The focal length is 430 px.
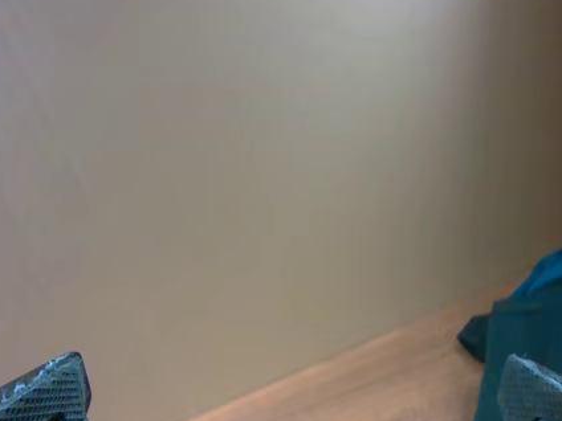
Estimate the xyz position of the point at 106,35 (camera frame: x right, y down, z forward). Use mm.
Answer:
(-218, -220, 554)

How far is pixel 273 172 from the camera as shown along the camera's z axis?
59.9 cm

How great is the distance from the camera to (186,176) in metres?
0.594

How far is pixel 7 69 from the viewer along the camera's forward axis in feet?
1.823

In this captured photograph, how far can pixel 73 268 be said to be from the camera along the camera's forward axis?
608 mm

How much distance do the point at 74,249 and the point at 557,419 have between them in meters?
0.625

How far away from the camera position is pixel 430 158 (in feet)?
1.989

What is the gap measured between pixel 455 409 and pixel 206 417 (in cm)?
38.2

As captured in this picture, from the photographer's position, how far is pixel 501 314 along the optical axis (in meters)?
0.396

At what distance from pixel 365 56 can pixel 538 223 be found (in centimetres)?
36.5

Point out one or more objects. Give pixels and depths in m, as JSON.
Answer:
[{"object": "beige wall", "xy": [216, 154], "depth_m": 0.590}]

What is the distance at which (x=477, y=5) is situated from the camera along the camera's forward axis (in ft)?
1.868

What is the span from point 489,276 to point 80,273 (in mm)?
603

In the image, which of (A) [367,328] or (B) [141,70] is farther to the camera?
(A) [367,328]

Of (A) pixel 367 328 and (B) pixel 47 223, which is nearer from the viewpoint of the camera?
(B) pixel 47 223

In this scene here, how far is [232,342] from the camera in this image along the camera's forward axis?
25.32 inches

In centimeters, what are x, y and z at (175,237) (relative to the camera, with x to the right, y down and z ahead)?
(-14.6, 3.8, 60.9)
